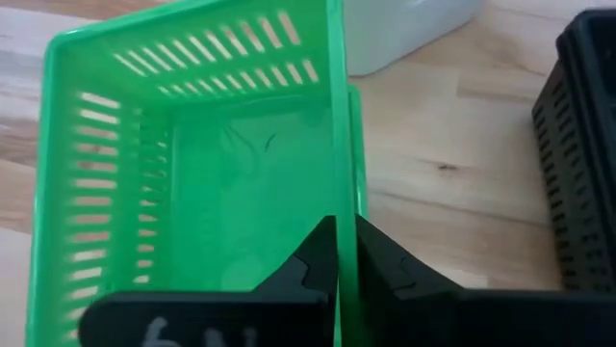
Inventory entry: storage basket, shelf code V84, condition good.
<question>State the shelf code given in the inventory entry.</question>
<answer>Shelf code V84.</answer>
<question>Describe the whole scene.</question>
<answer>A green plastic basket with slotted sides sits on a light wooden surface, with the dark gripper at its near rim. A black perforated basket is partly visible on the right, and a whitish translucent object is at the top.</answer>
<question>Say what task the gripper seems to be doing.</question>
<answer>It seems to be gripping the rim of a plastic basket, perhaps to move it.</answer>
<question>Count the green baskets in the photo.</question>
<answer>There is one green basket.</answer>
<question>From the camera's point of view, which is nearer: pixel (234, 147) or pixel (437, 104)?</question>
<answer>Should be pixel (234, 147).</answer>
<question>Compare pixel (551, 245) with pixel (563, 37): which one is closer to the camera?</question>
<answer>Pixel (563, 37) is closest.</answer>
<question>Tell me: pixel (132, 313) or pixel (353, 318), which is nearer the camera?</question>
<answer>The nearer one is pixel (132, 313).</answer>
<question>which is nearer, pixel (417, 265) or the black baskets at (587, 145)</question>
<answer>The nearer one is pixel (417, 265).</answer>
